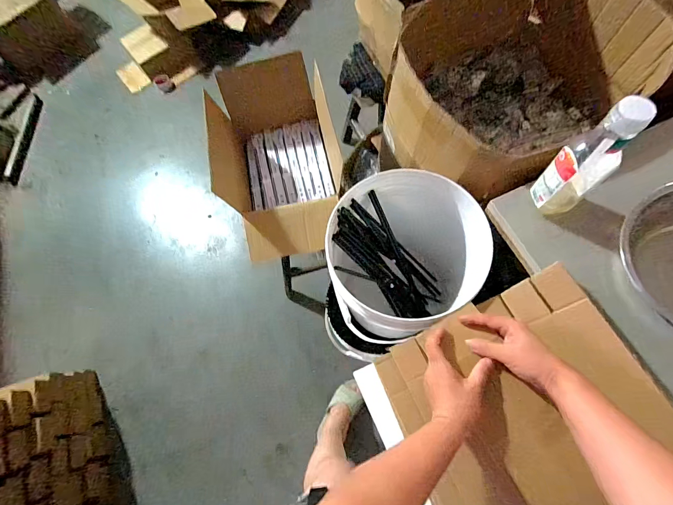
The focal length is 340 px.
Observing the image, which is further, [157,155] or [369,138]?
[157,155]

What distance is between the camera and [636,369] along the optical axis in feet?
1.448

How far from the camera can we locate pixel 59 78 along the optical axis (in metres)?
2.001

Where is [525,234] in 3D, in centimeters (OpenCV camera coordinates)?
(31.7, -3.0, 57.1)

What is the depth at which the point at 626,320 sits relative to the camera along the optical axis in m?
0.518

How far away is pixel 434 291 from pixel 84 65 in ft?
8.228

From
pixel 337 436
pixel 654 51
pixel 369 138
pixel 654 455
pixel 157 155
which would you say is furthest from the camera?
pixel 157 155

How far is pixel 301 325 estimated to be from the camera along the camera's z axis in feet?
4.554

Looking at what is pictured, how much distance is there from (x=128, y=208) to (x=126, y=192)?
119mm

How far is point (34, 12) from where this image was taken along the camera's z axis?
1906mm

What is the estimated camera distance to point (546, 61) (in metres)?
0.861

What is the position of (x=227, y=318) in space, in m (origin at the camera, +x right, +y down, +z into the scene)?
(-0.457, 0.276, 1.428)

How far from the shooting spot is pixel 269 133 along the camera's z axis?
1006 mm

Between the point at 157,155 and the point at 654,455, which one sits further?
the point at 157,155

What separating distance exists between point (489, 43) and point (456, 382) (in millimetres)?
848

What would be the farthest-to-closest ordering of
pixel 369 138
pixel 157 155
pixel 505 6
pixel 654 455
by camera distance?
pixel 157 155
pixel 369 138
pixel 505 6
pixel 654 455

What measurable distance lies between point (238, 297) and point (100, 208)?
2.645 ft

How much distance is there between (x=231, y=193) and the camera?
0.779m

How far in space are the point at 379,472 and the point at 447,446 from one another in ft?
0.319

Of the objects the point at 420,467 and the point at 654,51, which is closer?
the point at 420,467

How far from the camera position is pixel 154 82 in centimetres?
187.6

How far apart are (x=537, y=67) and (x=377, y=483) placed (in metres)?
1.001

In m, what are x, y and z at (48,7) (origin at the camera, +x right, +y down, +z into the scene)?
(-1.655, -1.405, 1.953)
